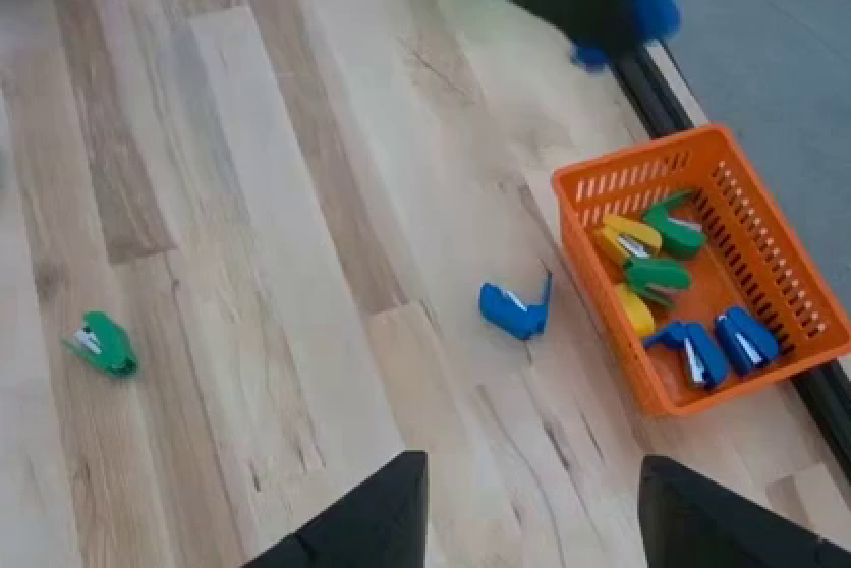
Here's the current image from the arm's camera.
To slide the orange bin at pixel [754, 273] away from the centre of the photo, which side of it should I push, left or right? left
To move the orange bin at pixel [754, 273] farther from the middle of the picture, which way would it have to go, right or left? right
